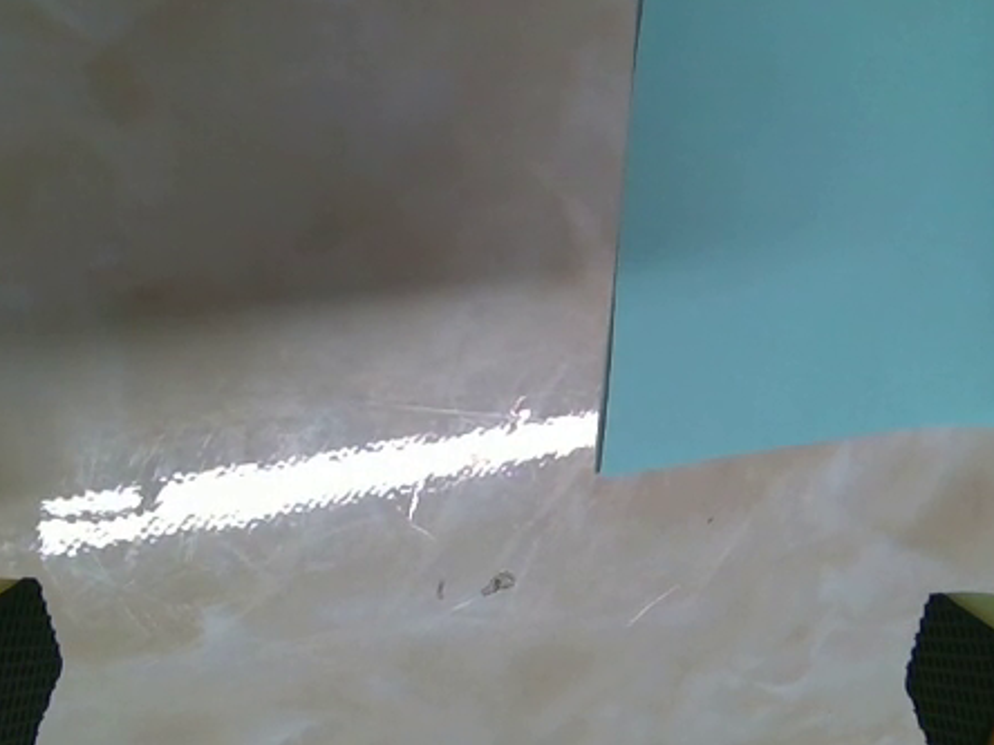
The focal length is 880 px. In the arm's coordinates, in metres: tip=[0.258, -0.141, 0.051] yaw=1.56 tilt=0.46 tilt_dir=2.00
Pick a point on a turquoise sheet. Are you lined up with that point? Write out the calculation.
Turquoise sheet: pixel (916, 173)
Going straight down, the gripper lands at: (368, 476)
Offset right in the picture ≈ 0.100 m
Offset up in the picture ≈ 0.041 m
Picture right, in the arm's axes = (cos(yaw), sin(yaw)) = (cos(1.56), sin(1.56)) = (0.011, 1.000)
Picture up, in the arm's axes = (-sin(yaw), cos(yaw)) = (-1.000, 0.011)
Move = offset right × picture right + offset up × picture up = 0.100 × (0.011, 1.000) + 0.041 × (-1.000, 0.011) = (-0.040, 0.100) m
Target = tip + move = (0.258, -0.141) + (-0.040, 0.100) = (0.218, -0.041) m
Distance to move = √((-0.040)² + 0.100²) = 0.108 m
Lined up (within 0.02 m)? 0.108 ≥ 0.02, so no
